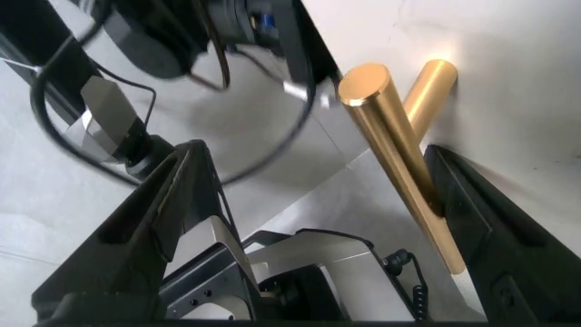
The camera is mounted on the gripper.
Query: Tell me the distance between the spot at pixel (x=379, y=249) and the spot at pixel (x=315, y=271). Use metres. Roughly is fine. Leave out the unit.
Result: 0.28
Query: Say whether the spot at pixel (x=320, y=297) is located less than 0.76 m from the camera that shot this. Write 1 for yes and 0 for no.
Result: 1
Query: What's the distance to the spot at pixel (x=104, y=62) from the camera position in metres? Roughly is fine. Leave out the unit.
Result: 0.56
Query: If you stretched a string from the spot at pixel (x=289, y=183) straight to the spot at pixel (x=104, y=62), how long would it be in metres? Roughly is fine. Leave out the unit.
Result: 0.56
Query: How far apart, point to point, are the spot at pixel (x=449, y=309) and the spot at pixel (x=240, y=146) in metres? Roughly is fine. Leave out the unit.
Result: 0.59
